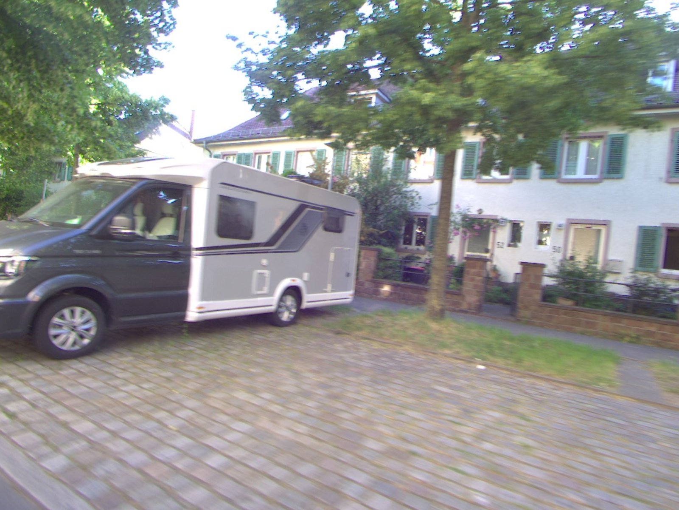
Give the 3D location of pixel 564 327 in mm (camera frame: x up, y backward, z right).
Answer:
(-1717, -10135, 5544)

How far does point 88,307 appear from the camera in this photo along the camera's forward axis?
4822 mm

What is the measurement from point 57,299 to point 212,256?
1936mm

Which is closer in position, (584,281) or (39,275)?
(39,275)

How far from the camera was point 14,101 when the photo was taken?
819 centimetres

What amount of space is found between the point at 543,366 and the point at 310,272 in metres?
4.31

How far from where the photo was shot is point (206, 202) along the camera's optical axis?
6013mm

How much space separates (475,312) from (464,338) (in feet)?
12.9

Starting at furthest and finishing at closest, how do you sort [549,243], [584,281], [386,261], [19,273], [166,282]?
1. [549,243]
2. [386,261]
3. [584,281]
4. [166,282]
5. [19,273]

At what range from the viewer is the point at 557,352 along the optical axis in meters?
7.00

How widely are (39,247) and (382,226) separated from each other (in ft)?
46.0

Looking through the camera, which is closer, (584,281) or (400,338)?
(400,338)

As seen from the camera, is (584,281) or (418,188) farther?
(418,188)

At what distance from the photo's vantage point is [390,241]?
1591 centimetres

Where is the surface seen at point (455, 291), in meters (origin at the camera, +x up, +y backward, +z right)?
(-1.01, -12.07, 3.37)

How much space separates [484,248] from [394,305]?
5275mm

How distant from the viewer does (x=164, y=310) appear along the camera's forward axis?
5.65 m

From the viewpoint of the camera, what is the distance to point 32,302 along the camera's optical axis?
4400mm

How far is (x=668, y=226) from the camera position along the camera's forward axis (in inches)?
487

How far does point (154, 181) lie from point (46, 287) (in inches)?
68.9

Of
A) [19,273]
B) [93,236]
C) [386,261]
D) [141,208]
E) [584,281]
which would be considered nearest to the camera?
[19,273]

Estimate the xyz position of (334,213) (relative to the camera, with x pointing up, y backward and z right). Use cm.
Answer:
(80, -862, -10)

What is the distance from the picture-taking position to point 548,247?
1423 cm
